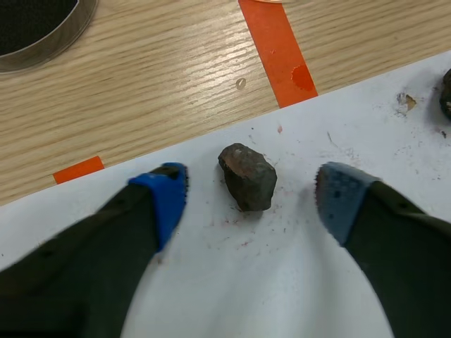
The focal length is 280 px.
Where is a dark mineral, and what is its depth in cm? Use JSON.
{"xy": [248, 177], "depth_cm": 10.1}
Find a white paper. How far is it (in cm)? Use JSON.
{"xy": [246, 282], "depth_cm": 11.9}
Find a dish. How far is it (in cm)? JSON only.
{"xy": [71, 39], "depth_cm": 12.0}
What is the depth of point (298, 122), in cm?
12.8
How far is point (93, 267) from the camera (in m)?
0.073
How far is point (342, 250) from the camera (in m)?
0.125
